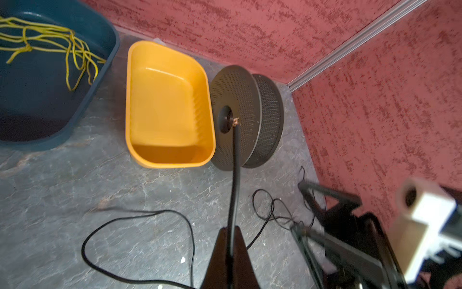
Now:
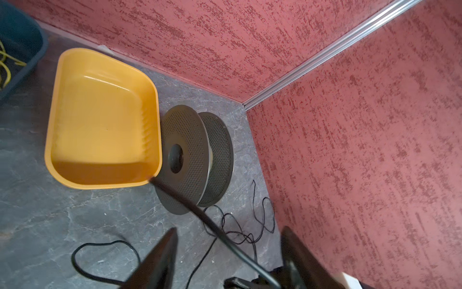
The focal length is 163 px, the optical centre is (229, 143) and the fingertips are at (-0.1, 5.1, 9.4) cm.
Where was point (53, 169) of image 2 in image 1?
[132, 149]
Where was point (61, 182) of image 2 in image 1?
[139, 161]
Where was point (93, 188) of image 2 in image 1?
[162, 166]
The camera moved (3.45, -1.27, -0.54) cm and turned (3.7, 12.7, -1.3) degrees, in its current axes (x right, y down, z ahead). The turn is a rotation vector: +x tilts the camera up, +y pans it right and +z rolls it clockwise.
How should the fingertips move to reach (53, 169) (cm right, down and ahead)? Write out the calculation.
Same point in image 1: (132, 149)
Lens distortion: small
Without the rotation = (132, 149) rotated by (-3.7, -12.7, 1.3) degrees = (74, 159)
Parallax in x = 74 - 53 = 21 px
Pixels from centre = 74 - 229 = -155 px
Depth = (focal length * move right - pixels from centre * move ahead) / parallax = (163 * 3.45 - (-155) * (-0.54)) / 21 = (562.35 - 83.7) / 21 = 478.65 / 21 = 22.8 cm
Right of the camera: about -24.7 cm
Down from the camera: about 3.5 cm
Offset = (right, down, depth) - fingertips = (-24.7, 3.5, 22.8) - (-0.1, 5.1, 9.4) = (-24.6, -1.6, 13.4) cm
Would closing now pinch that exact spot? no
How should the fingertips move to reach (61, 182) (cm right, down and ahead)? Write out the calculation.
Same point in image 1: (139, 161)
Lens distortion: small
Without the rotation = (139, 161) rotated by (-3.7, -12.7, 1.3) degrees = (82, 173)
Parallax in x = 82 - 61 = 21 px
Pixels from centre = 82 - 229 = -147 px
Depth = (focal length * move right - pixels from centre * move ahead) / parallax = (163 * 3.45 - (-147) * (-0.54)) / 21 = (562.35 - 79.38) / 21 = 482.97 / 21 = 23.0 cm
Right of the camera: about -23.8 cm
Down from the camera: about 5.2 cm
Offset = (right, down, depth) - fingertips = (-23.8, 5.2, 23.0) - (-0.1, 5.1, 9.4) = (-23.7, 0.1, 13.6) cm
Would closing now pinch that exact spot? no
